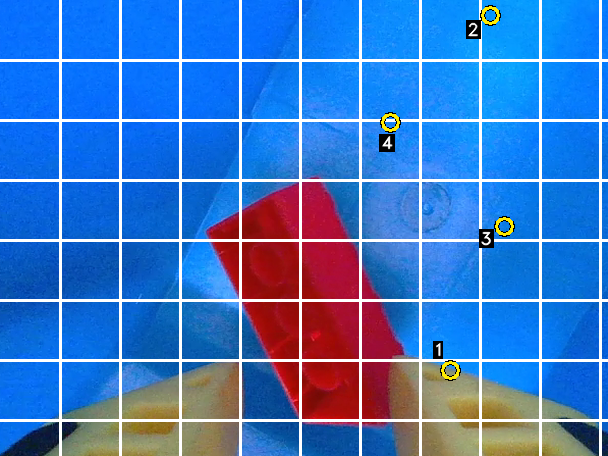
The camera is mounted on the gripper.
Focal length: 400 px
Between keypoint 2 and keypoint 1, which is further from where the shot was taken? Keypoint 2
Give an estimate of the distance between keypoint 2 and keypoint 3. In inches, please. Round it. 3 inches
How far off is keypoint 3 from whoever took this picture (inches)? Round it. 5 inches
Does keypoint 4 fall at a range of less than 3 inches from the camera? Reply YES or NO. NO
